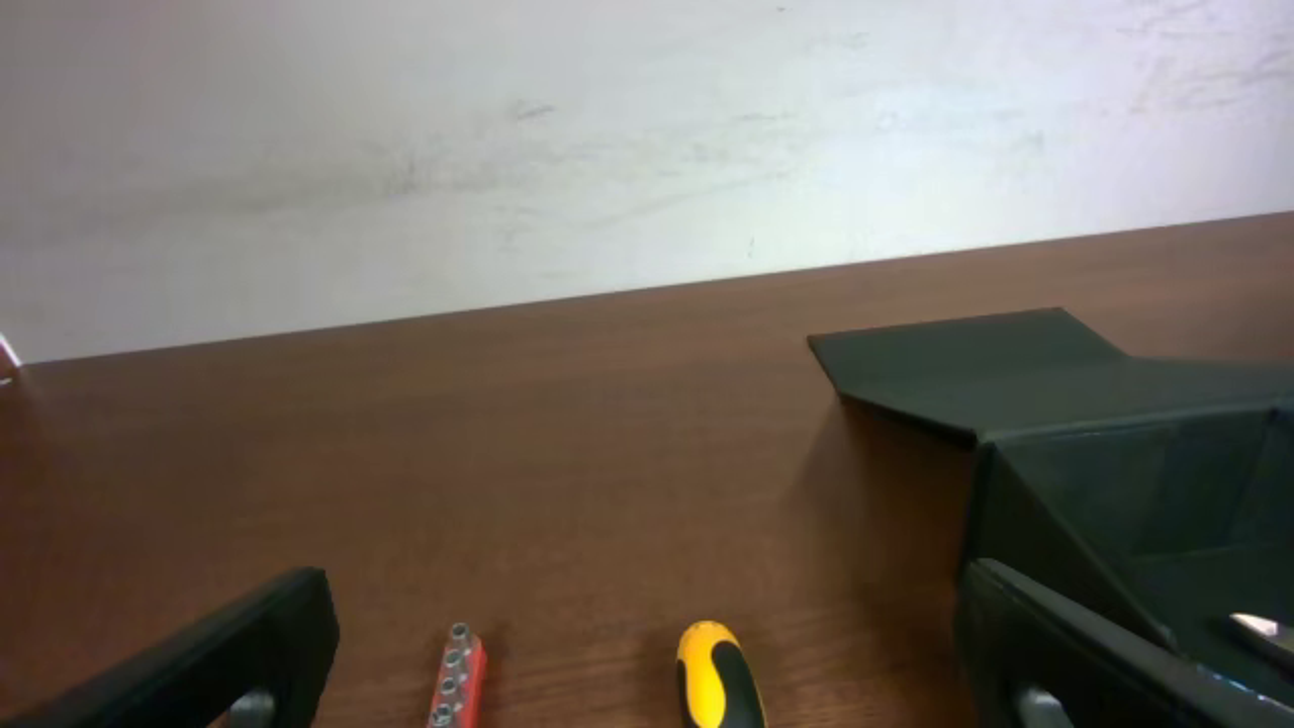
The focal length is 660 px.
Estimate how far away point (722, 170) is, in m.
0.594
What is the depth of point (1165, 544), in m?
0.297
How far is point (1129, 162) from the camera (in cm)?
62.3
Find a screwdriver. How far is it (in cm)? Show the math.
Pixel: (716, 680)
Edges: (678, 681), (750, 672)
Span in pixels = √((750 − 678)² + (681 − 672)²) = 73 px
True span ≈ 2.7 cm
Distance from the camera = focal length × true span ÷ span in pixels = 660 × 2.7 ÷ 73 = 24.4 cm
